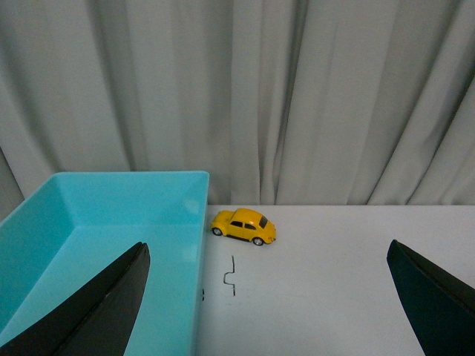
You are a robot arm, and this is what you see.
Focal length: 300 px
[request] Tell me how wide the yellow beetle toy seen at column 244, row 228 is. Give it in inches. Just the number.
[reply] 1.9
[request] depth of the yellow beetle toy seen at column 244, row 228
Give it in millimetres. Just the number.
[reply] 461
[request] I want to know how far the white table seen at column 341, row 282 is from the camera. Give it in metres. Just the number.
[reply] 0.413
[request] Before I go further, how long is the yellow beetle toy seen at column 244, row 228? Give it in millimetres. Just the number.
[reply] 101
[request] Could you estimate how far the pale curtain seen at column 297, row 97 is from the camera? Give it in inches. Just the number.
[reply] 17.0
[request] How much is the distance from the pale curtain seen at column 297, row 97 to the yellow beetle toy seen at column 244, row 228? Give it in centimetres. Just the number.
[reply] 21.1
